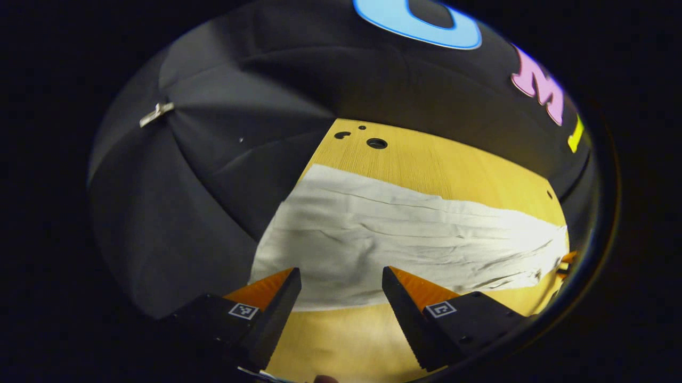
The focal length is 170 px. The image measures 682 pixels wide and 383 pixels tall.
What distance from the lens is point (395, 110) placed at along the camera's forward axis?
0.434 meters

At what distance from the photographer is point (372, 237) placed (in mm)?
242

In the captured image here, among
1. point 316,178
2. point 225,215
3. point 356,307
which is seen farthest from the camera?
point 225,215

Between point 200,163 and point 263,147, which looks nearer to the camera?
point 200,163

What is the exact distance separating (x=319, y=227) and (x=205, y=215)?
35.4 cm

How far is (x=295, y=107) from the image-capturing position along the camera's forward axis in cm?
44.1

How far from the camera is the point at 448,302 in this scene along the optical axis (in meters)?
0.063

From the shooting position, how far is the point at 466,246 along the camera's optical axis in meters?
0.218

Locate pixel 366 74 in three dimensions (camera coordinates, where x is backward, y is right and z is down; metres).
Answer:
(-0.324, 0.066, -0.343)

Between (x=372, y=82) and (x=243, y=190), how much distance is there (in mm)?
502

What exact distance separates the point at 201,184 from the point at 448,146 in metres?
0.768

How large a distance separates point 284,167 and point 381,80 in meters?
0.412

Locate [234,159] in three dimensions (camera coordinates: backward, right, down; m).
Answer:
(-0.428, -0.315, -0.118)

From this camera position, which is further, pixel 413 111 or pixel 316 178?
pixel 413 111

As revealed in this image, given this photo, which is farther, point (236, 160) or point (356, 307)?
point (236, 160)

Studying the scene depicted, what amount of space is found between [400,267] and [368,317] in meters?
0.088

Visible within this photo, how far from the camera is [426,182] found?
336 millimetres

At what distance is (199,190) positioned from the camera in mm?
354

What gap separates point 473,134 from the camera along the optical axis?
398mm

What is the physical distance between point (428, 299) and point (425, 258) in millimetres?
152

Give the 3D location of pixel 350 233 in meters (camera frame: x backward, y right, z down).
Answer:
(-0.246, 0.014, 0.065)

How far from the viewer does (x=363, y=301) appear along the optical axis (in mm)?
169

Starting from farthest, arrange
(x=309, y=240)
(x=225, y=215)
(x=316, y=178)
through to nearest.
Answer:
(x=225, y=215)
(x=316, y=178)
(x=309, y=240)
